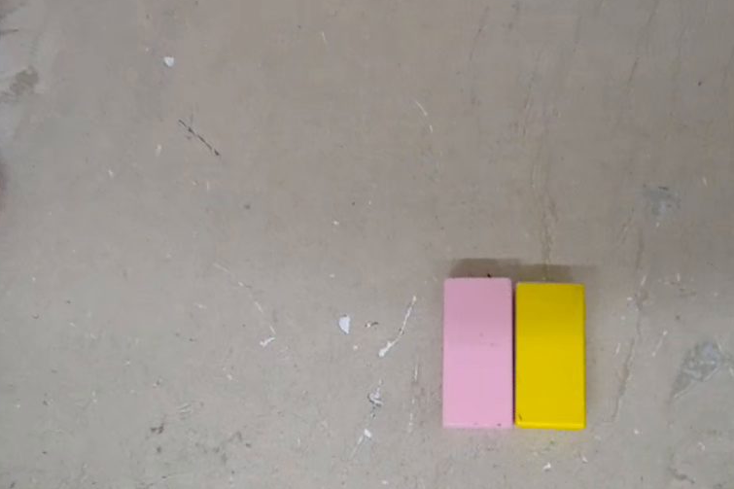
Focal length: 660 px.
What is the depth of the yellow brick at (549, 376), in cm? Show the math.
Actual size ≈ 5.7 cm
Edge pixels: (549, 284), (550, 428)
Size in pixels = √((550 − 549)² + (428 − 284)²) = 144 px
Depth = focal length × actual size / size in pixels = 660 × 5.7 / 144 = 26.1 cm
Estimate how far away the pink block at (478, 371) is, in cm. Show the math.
Actual size ≈ 6.0 cm
Edge pixels: (478, 278), (478, 427)
Size in pixels = 427 − 278 = 149 px
Depth = focal length × actual size / size in pixels = 660 × 6.0 / 149 = 26.6 cm
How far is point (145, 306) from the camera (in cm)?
31.7
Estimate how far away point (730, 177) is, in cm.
29.9
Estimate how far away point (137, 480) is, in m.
0.299
